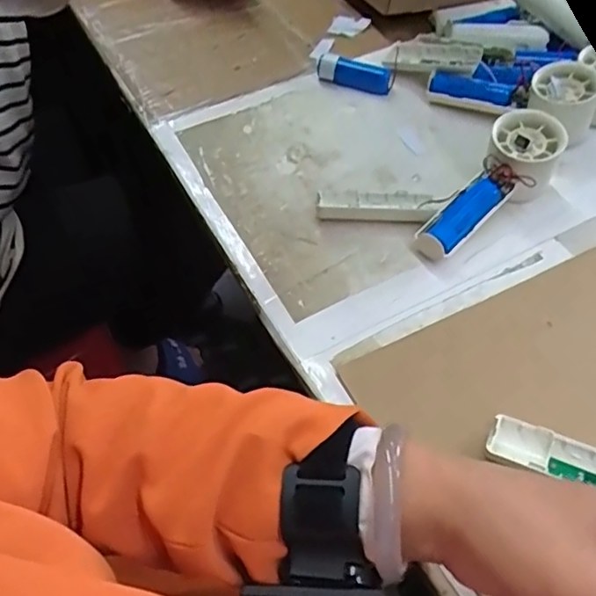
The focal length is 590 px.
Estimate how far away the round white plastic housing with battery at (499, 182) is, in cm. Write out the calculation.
Edges: (542, 111), (436, 260)
Actual span ≈ 14.6 cm
Span in pixels = √((542 − 436)² + (260 − 111)²) = 183 px
Depth = focal length × actual span ÷ span in pixels = 590 × 14.6 ÷ 183 = 47.1 cm
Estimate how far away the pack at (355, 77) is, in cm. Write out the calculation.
Edges: (316, 65), (392, 84)
Actual span ≈ 7.9 cm
Span in pixels = √((392 − 316)² + (84 − 65)²) = 78 px
Depth = focal length × actual span ÷ span in pixels = 590 × 7.9 ÷ 78 = 59.8 cm
